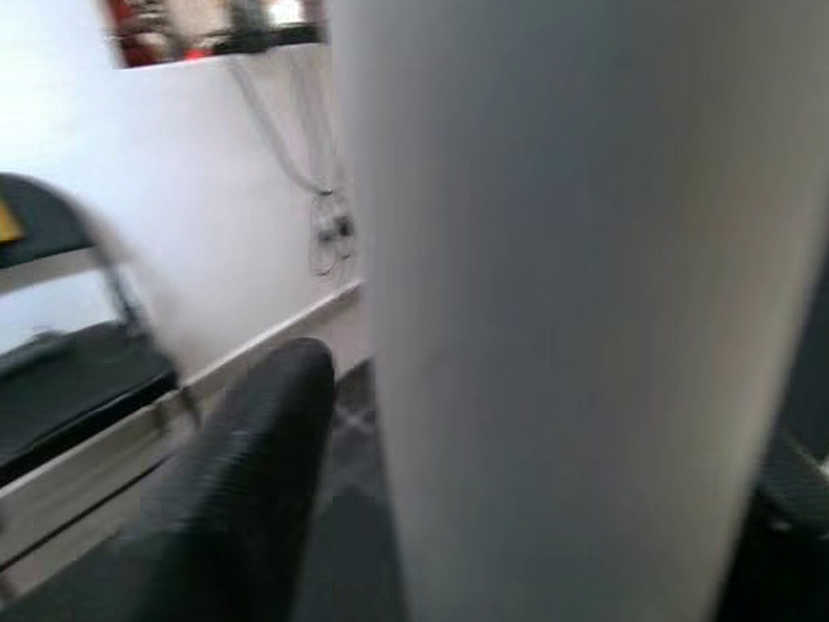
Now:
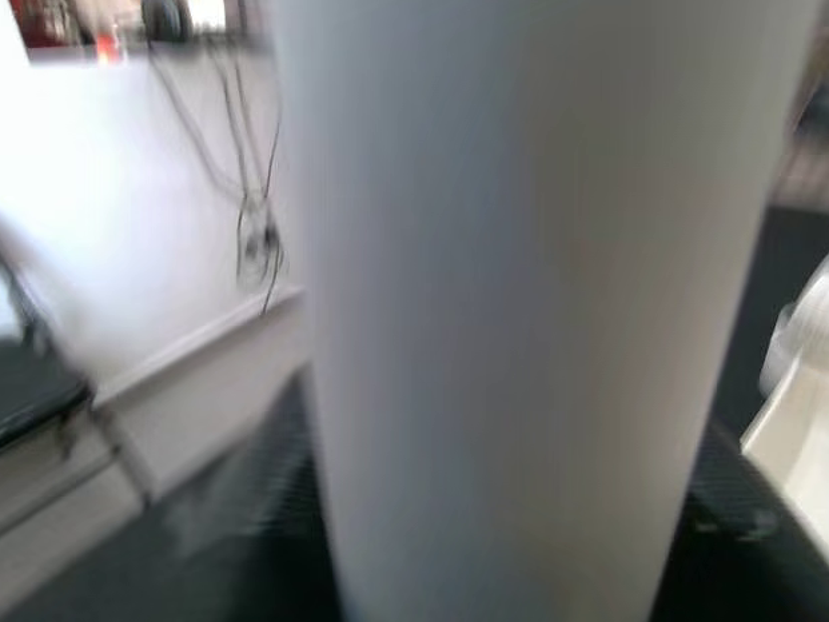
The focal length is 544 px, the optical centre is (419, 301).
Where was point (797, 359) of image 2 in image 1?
out of view
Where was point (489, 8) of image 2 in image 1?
out of view
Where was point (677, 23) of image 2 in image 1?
out of view
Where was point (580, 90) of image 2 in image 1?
out of view
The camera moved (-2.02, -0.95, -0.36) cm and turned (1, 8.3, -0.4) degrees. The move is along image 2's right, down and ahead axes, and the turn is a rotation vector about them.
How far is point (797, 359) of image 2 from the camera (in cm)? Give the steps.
Match in image 1: out of view, so can't triangulate
Depth by eye: about 29.2 cm
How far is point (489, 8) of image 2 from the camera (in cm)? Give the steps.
Match in image 1: out of view, so can't triangulate
Depth by eye: about 4.5 cm
